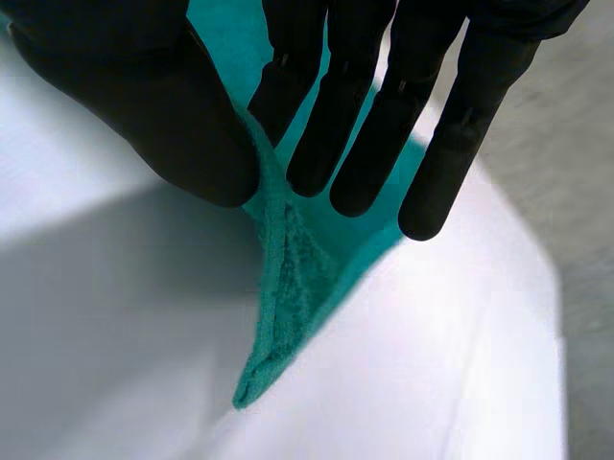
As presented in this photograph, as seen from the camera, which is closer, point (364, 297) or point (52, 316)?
point (52, 316)

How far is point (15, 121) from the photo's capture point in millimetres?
165

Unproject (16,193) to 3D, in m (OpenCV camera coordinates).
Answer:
(-0.117, -0.014, 0.152)

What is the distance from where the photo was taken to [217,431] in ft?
0.53

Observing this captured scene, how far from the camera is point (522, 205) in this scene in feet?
1.83

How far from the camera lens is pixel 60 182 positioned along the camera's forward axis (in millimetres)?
166

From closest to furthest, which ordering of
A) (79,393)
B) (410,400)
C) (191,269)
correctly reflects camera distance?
(79,393) → (191,269) → (410,400)

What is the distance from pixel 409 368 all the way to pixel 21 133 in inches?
10.26

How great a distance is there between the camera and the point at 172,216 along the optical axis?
19.2cm

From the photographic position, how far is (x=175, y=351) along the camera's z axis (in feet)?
0.54

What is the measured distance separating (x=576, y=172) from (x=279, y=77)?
0.53 metres

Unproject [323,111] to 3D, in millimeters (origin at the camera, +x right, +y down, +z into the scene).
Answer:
(7, -40, 130)

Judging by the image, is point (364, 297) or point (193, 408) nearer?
point (193, 408)

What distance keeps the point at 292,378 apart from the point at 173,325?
0.07 meters

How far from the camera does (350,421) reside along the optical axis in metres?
0.21

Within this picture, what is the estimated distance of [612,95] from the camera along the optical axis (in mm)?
450

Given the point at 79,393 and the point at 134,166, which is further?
the point at 134,166

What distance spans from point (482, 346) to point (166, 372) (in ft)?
0.95

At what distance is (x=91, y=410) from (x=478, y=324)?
32.8 centimetres

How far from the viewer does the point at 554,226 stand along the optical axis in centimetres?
54.4

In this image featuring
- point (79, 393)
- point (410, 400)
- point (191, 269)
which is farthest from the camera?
point (410, 400)

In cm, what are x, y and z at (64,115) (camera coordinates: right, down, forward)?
(-11.5, -5.4, 18.1)

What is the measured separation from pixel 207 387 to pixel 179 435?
0.02 meters
